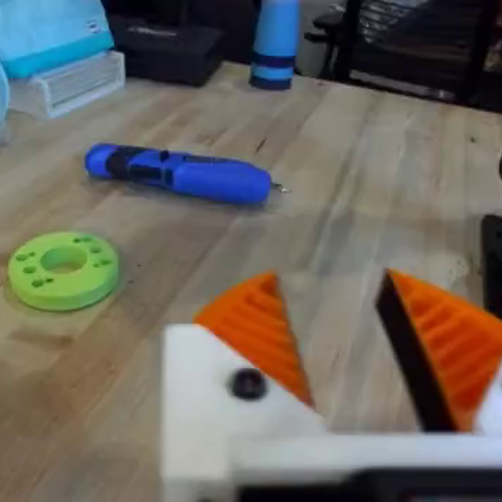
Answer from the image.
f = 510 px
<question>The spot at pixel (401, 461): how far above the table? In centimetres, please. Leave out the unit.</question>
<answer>22.2</answer>
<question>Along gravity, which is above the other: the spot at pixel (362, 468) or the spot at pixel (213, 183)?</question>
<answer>spot at pixel (362, 468)</answer>
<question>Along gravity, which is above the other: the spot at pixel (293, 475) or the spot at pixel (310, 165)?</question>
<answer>spot at pixel (293, 475)</answer>
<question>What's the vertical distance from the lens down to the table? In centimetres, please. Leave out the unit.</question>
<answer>28.6</answer>
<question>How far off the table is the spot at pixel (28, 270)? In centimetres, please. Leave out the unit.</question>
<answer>1.8</answer>
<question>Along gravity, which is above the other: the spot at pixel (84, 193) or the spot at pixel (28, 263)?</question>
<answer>spot at pixel (28, 263)</answer>
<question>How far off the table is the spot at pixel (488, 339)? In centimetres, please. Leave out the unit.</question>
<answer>21.5</answer>
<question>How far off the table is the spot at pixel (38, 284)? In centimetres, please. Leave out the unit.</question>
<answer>1.7</answer>
